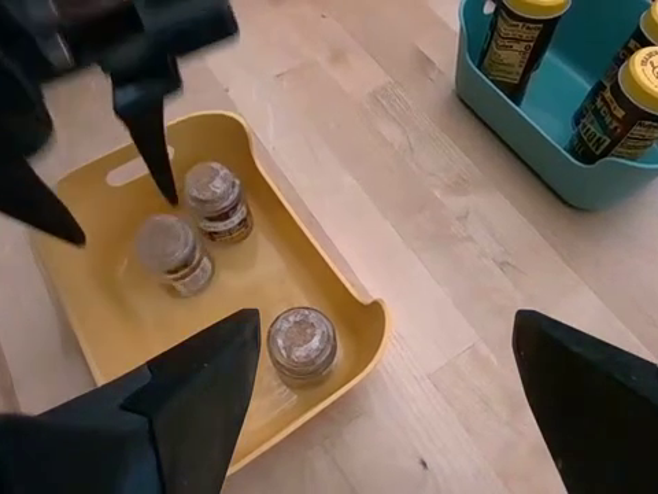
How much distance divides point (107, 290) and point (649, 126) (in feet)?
1.25

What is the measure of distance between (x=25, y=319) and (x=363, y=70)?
1.140 feet

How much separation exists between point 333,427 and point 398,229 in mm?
152

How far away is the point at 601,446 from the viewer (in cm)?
7.3

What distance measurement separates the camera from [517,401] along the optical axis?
0.29m

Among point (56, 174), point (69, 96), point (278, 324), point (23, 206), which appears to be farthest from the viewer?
point (69, 96)

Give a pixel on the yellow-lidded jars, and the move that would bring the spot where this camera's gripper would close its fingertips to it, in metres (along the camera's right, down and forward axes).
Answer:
[646,102], offset (0.182, -0.109, 0.158)

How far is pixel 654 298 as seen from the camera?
31.7 cm

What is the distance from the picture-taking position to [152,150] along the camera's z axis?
0.697 ft

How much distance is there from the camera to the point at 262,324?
31.1 centimetres

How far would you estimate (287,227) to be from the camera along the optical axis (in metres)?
0.31

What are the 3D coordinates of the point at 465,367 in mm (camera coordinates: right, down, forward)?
(93, 81, 298)

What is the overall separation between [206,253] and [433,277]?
16.6 centimetres

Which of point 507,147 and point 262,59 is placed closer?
point 507,147

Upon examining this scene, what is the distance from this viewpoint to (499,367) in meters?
0.30

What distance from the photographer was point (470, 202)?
1.172ft

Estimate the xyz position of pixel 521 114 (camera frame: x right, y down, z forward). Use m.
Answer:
(0.147, -0.101, 0.334)

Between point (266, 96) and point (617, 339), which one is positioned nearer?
point (617, 339)
